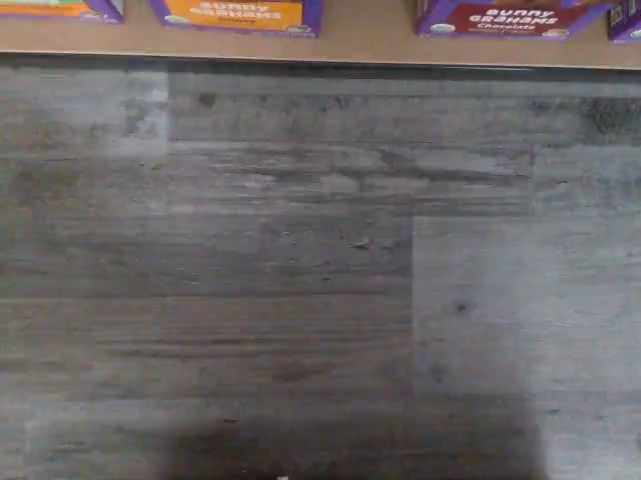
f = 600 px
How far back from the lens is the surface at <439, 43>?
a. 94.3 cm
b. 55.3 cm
b
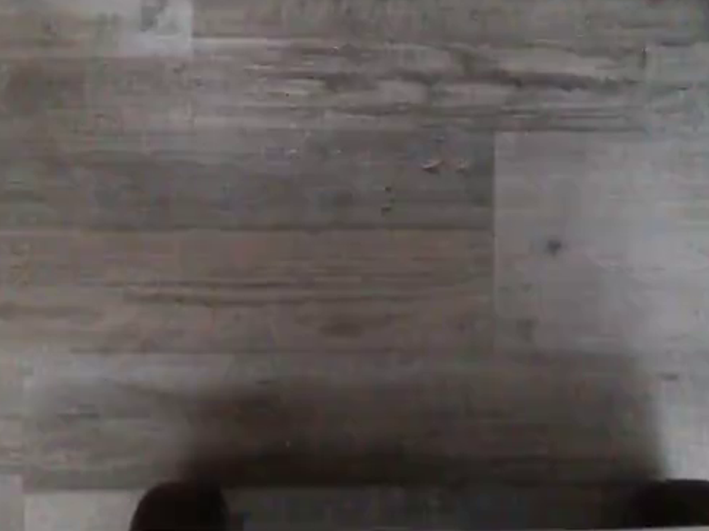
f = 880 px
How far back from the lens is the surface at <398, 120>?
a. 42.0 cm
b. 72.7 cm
b
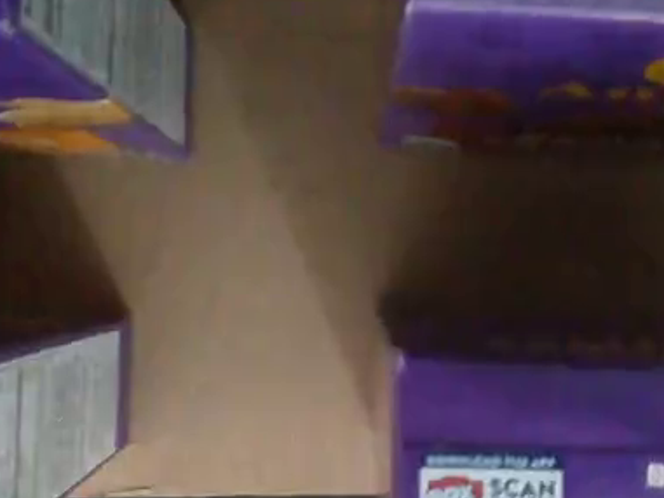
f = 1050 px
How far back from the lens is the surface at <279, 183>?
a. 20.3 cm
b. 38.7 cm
b
